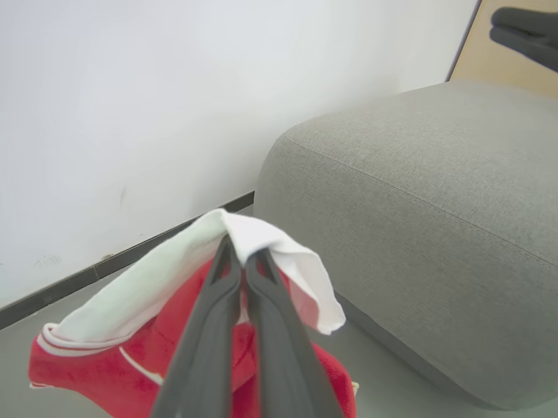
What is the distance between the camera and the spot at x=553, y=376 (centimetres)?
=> 34.2
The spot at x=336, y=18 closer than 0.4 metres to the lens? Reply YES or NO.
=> NO
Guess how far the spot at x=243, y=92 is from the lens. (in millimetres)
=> 674
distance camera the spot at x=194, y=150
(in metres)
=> 0.651
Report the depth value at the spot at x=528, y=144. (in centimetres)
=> 50.2
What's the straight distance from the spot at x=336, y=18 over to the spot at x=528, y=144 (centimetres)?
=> 55.5
